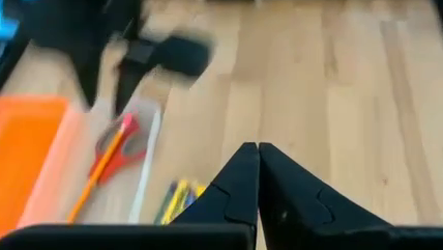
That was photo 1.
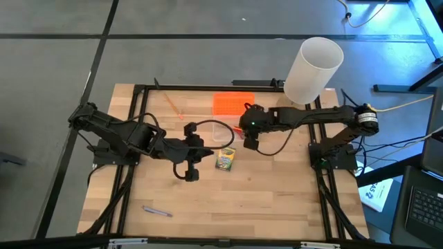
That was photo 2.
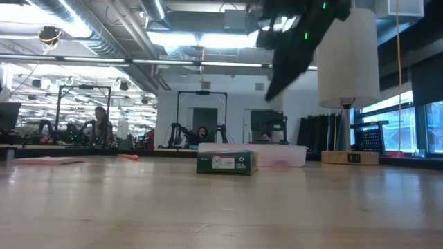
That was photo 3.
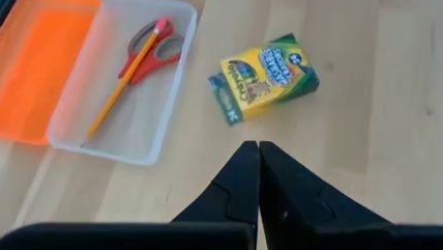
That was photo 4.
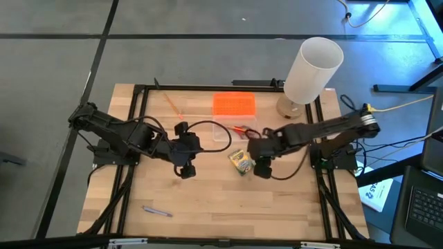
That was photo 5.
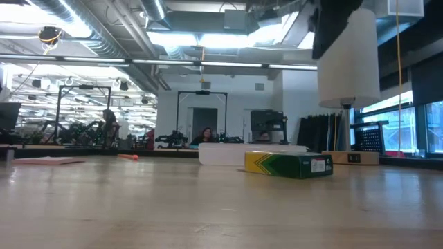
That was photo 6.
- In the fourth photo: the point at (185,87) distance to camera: 428 mm
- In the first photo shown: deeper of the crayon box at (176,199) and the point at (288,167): The crayon box at (176,199)
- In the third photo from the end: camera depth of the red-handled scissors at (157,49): 440 mm
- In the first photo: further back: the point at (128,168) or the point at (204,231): The point at (128,168)
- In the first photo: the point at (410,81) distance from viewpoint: 482 mm
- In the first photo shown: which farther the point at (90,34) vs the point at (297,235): The point at (90,34)
